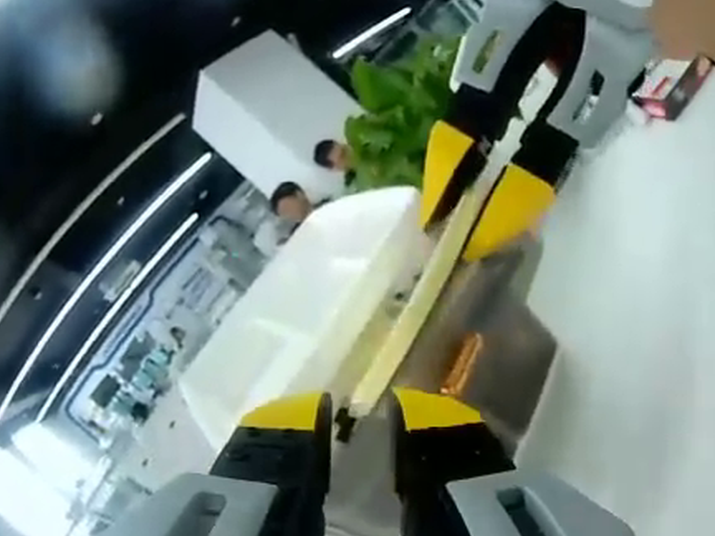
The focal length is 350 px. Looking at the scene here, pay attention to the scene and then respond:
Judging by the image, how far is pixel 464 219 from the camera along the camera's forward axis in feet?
0.46

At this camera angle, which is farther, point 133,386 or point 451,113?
point 133,386

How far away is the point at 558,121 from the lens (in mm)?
112

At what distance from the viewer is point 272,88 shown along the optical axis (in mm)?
2847

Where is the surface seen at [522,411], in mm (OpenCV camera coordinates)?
(147, 133, 274)

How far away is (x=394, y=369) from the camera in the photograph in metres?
0.15

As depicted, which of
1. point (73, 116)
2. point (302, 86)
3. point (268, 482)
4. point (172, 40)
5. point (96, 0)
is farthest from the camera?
point (302, 86)

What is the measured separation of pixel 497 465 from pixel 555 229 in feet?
1.50

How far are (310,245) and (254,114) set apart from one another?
9.484 ft

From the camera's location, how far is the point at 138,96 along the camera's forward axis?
2.33 m

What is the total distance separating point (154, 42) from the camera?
1984 mm

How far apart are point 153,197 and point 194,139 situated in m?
0.92

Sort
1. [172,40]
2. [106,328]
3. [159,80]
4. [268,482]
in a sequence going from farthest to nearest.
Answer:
[106,328] > [159,80] > [172,40] > [268,482]

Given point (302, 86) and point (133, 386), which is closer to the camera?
point (302, 86)

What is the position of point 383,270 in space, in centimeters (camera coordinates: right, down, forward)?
(1.6, 0.2, 22.5)

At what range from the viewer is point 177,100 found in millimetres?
2868

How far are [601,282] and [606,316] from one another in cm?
4.8

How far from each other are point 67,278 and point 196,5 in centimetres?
332.9

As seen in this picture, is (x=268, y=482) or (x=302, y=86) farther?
(x=302, y=86)

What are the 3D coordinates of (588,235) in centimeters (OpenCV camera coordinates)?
(29.0, -3.2, 37.2)

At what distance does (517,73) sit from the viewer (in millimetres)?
127

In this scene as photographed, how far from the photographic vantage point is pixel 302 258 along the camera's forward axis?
0.31 m

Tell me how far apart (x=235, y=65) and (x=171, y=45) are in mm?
703
